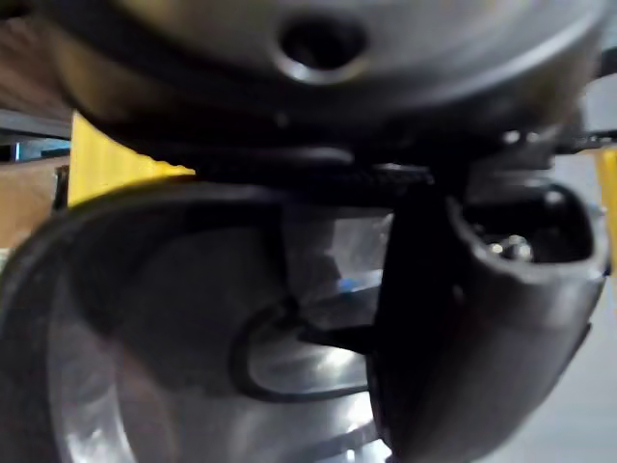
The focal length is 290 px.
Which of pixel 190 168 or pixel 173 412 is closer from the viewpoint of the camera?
pixel 190 168

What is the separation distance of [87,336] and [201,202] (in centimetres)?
5.3

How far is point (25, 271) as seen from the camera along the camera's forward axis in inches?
2.36

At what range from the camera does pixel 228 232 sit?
7.8 cm

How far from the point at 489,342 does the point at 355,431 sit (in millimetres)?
91

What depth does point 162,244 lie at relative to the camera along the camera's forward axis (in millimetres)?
75

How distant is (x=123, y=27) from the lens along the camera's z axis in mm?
39

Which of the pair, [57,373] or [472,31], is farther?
[57,373]

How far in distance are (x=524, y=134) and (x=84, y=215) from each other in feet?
0.28

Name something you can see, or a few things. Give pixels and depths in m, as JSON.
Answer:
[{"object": "black housing", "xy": [194, 338], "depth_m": 0.094}]

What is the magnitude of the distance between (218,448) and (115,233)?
0.09 m

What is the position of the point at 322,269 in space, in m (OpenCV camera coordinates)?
(0.001, 0.008, 0.099)

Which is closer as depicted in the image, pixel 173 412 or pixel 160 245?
pixel 160 245

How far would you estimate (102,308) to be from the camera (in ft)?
0.26

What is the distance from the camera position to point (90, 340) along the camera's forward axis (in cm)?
7.9

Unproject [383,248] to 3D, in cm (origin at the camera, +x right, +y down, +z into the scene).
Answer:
(2.2, 0.0, 10.0)

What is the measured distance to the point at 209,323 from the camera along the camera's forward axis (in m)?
0.09

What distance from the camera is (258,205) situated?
0.216 feet
